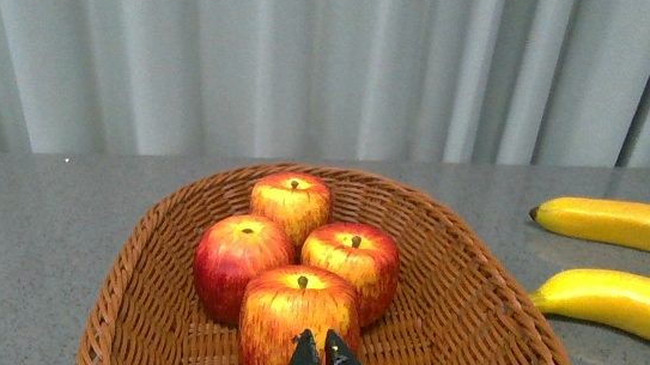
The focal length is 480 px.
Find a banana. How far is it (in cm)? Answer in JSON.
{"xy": [617, 221], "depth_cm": 44.0}
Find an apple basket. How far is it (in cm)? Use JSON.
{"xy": [462, 353], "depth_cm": 28.0}
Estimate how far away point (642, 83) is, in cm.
59.2
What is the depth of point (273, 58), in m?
0.598
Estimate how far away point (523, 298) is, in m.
0.263
